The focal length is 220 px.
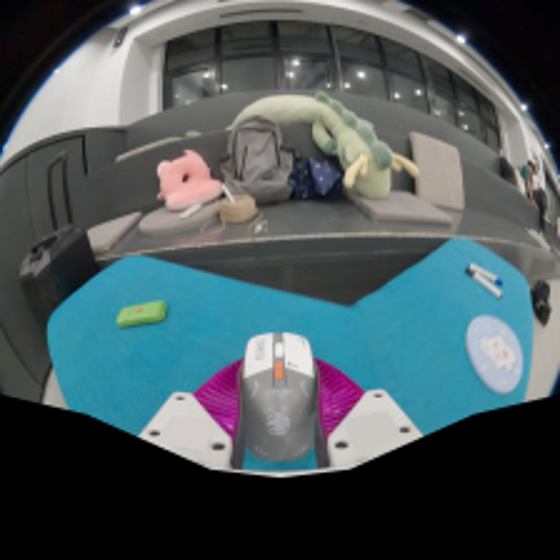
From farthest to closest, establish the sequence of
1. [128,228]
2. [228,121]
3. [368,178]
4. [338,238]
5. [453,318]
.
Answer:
[228,121] → [128,228] → [368,178] → [338,238] → [453,318]

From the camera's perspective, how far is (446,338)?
0.281 meters

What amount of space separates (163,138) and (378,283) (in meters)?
1.784

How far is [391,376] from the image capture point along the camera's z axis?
0.813 feet

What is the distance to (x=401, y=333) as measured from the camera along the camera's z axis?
0.309m

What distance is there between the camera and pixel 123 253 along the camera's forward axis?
65.1 cm

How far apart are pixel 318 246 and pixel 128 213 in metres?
1.190

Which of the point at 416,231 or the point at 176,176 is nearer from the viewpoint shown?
the point at 416,231

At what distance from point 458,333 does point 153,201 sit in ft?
4.717

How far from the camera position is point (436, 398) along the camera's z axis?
0.199 metres

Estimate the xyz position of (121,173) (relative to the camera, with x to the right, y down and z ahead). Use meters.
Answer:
(-0.974, -0.645, 0.943)

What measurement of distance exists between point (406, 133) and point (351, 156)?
3.768 ft

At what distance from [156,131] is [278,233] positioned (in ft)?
5.030

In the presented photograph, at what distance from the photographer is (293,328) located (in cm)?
34.1

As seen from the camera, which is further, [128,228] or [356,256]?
[128,228]

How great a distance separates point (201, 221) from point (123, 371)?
64.2 centimetres

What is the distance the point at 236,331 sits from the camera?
34.2 centimetres

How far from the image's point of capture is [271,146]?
874 mm

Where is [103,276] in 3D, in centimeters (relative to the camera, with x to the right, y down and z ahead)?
(-54.8, -0.9, 51.1)

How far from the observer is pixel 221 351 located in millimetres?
307

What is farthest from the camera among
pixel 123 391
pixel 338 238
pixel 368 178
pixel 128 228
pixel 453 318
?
pixel 128 228

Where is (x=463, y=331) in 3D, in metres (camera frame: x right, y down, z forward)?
(0.337, 0.096, 0.283)
